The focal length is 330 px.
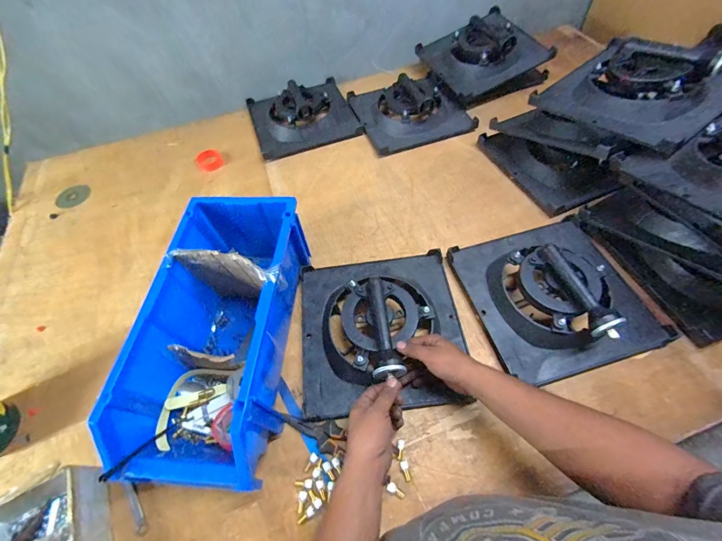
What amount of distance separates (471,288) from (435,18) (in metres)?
0.893

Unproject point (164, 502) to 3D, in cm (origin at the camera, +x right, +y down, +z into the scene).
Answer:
(-30.1, 35.5, 50.6)

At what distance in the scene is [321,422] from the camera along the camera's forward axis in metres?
0.543

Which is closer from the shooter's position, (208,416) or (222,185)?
(208,416)

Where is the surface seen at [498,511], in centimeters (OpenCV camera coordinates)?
(12.5, 21.9, 30.0)

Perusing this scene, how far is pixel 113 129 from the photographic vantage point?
0.984m

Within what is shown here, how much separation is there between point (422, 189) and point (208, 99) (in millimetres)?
709

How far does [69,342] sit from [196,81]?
2.487 feet

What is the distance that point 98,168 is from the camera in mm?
944

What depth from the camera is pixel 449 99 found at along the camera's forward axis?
956 millimetres

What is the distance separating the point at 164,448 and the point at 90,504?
121 mm

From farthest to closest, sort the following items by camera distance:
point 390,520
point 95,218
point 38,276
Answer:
1. point 95,218
2. point 38,276
3. point 390,520

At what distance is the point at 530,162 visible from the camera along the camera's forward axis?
0.809 meters

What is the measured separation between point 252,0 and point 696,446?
2.030 meters

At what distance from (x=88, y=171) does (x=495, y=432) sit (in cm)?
121.1

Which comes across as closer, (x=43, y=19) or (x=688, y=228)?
(x=688, y=228)

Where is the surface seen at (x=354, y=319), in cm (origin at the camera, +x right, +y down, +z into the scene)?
(-1.1, 8.6, 58.4)

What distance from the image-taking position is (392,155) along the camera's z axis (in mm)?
891

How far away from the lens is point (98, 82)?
893 millimetres

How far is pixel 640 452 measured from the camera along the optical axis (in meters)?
0.337

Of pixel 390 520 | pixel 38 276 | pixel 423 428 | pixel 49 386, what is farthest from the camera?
pixel 38 276

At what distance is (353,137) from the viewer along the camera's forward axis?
960mm
